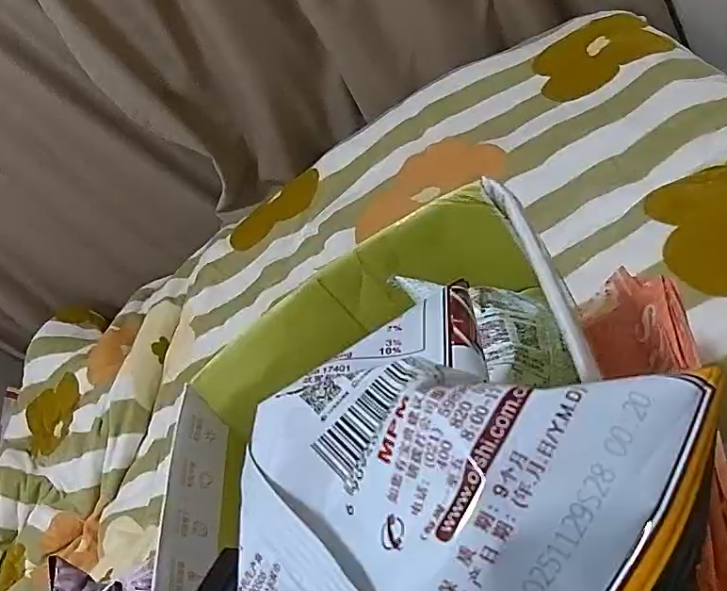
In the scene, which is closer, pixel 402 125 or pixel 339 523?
pixel 339 523

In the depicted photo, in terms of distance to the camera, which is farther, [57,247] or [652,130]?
[57,247]

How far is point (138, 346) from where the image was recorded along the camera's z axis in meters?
1.209

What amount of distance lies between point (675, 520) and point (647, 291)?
289mm

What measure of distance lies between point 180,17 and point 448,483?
1.369 metres

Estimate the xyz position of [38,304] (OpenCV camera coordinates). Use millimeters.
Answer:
(-1034, -17, 1638)

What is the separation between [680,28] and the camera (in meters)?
1.079

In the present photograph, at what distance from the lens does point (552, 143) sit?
0.828 m

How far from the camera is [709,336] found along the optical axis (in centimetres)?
43.2

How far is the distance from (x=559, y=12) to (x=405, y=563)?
4.602 ft

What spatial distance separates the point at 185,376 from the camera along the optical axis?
1108mm

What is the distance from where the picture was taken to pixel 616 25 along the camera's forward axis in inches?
36.69

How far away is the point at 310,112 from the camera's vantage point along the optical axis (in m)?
1.392

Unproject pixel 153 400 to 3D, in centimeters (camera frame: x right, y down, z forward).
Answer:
(-43.9, 20.1, 113.6)

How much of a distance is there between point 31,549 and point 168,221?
93.6 centimetres

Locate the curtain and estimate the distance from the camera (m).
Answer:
[99,1], 1.086 m

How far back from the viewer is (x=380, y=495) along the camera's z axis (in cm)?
8.8

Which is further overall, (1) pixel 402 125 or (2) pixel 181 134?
(2) pixel 181 134
